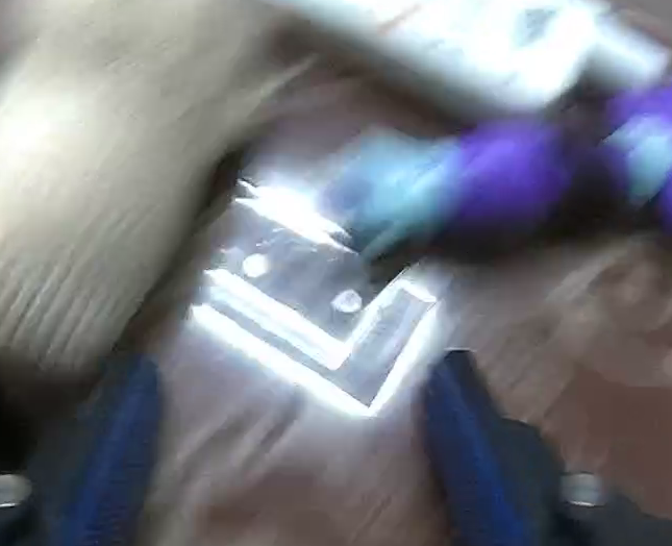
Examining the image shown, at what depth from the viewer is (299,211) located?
171mm

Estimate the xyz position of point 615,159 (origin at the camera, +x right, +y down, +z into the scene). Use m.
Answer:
(0.076, -0.029, 0.160)

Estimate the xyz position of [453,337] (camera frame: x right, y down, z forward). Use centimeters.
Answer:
(2.9, 1.6, 15.9)

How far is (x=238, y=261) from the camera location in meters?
0.164

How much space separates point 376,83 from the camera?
19.2cm

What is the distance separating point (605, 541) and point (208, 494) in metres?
0.092

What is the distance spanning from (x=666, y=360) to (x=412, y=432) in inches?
2.96

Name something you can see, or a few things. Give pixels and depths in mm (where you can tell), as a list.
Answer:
- flat white box (445, 8)
- purple toy (511, 171): 153 mm

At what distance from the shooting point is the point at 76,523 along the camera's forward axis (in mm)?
79

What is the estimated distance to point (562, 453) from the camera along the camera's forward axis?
0.148 m

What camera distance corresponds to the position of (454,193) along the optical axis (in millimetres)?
155

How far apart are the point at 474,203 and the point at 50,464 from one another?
0.112 m

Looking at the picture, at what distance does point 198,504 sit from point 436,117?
0.417ft

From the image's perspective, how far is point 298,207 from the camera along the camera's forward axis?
17.1 cm

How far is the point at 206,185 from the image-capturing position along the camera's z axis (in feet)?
0.563
